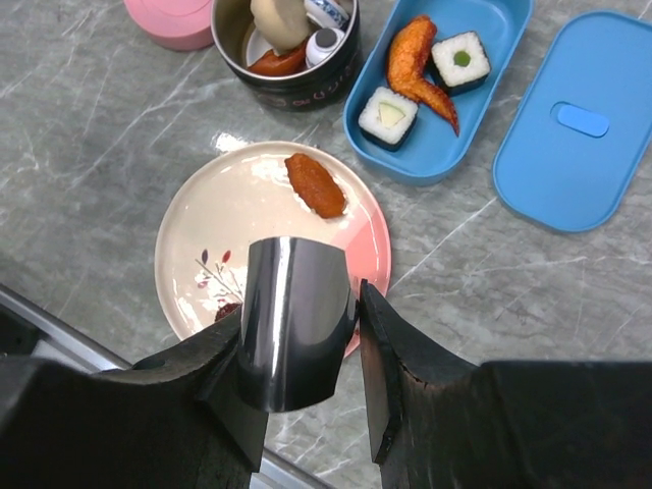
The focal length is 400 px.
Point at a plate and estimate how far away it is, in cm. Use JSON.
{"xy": [199, 239], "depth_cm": 36.1}
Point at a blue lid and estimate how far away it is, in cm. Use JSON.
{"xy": [583, 116], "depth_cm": 32.8}
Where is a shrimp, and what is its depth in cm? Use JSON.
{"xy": [418, 66], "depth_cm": 33.5}
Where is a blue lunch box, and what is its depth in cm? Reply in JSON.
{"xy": [455, 113], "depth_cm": 33.8}
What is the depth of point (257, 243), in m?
0.101
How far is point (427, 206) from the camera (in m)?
0.345
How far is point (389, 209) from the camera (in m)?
0.350
